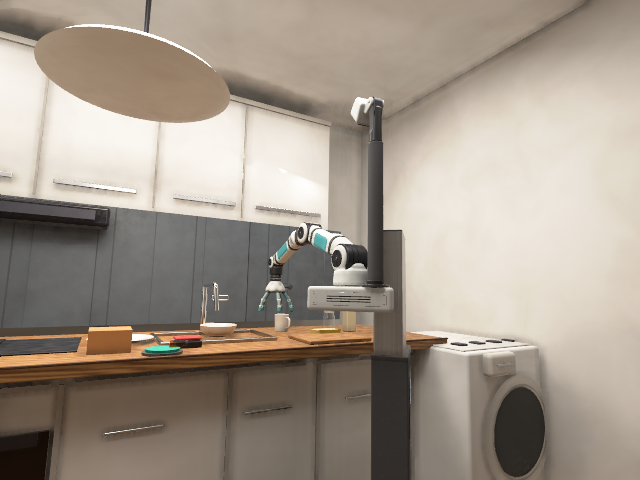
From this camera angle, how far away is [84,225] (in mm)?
2024

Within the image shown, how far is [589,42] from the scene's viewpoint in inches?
75.44

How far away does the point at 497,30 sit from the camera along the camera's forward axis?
7.112 ft

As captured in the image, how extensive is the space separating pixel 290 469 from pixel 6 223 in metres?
1.87

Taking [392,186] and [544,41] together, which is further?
[392,186]

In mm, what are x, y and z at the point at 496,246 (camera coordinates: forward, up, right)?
(2277, -39, 1063)

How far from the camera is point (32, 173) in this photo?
2.08m

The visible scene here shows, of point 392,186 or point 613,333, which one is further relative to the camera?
point 392,186

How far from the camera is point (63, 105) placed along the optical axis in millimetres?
2179

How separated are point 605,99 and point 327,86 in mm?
1711

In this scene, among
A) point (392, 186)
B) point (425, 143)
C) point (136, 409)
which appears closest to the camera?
point (136, 409)

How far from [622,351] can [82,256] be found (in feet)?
8.99

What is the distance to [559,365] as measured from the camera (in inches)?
75.41

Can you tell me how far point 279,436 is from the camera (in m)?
1.61

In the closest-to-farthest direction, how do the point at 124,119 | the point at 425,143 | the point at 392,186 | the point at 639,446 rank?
the point at 639,446 → the point at 124,119 → the point at 425,143 → the point at 392,186

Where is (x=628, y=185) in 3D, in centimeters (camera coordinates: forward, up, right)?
(172.3, 24.8, 140.5)

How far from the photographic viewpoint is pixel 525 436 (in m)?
1.87

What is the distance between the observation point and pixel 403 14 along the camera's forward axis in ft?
6.75

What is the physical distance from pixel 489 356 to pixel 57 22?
294.7 cm

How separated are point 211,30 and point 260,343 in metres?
1.81

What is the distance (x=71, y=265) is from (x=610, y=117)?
112.70 inches

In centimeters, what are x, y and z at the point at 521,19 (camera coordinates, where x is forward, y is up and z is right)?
(207.6, 121.0, 110.6)
